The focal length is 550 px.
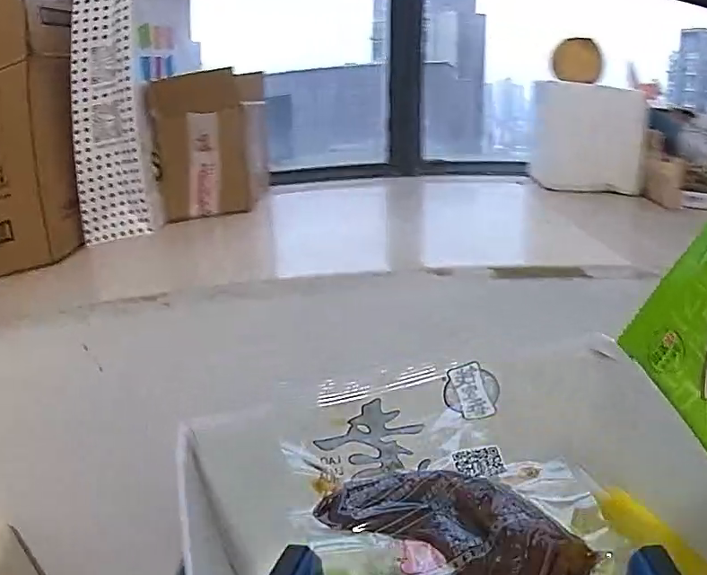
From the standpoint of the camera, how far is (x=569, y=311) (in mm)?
489

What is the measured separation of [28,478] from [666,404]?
670mm

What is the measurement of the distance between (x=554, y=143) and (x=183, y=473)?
2.463ft

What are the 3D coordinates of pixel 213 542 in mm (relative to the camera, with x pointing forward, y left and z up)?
(264, 80, -128)

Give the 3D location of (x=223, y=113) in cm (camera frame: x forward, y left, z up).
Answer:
(74.2, 18.9, 24.8)

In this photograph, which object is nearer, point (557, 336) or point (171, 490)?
point (557, 336)

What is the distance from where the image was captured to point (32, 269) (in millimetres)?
672

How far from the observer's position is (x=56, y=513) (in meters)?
0.578

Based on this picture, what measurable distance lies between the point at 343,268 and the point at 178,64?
0.605 metres

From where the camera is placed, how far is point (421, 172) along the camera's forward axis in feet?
3.312

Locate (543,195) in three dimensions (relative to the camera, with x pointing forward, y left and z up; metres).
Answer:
(0.804, -0.281, 0.148)

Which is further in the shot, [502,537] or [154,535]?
[154,535]

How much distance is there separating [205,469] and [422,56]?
33.58 inches

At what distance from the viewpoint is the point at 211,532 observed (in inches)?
10.71

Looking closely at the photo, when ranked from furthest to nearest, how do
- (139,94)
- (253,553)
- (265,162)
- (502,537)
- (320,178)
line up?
(320,178), (265,162), (139,94), (253,553), (502,537)

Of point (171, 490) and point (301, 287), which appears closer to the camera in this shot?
point (301, 287)

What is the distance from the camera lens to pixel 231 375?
0.514 meters

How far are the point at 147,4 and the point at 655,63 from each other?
922mm

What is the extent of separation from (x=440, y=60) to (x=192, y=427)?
86.5cm

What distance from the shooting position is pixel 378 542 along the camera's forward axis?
0.121 metres

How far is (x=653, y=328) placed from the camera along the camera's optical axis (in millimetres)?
186

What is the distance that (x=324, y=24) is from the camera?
3.110 feet

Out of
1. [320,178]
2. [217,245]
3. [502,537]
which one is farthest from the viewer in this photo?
[320,178]
